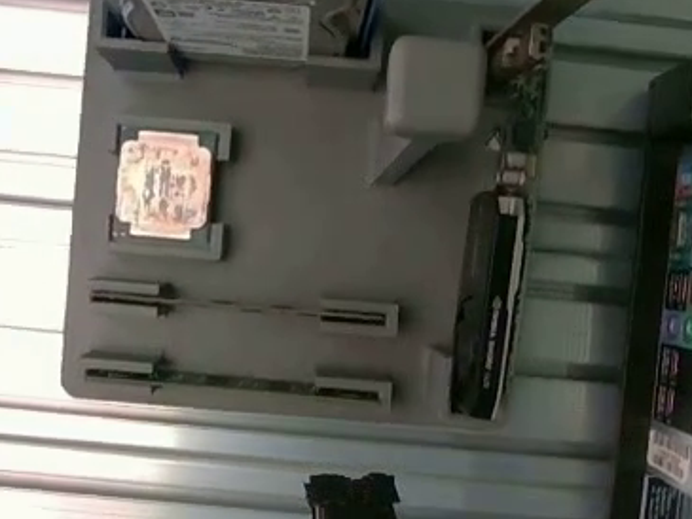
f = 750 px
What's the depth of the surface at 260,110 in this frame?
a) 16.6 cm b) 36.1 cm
b) 36.1 cm

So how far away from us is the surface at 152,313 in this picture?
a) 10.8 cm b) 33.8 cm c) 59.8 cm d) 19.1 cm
b) 33.8 cm

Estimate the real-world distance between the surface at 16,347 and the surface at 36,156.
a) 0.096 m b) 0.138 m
a) 0.096 m

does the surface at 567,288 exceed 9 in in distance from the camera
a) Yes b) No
a) Yes

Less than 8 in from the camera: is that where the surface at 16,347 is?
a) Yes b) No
b) No

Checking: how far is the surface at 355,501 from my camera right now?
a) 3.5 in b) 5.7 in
b) 5.7 in

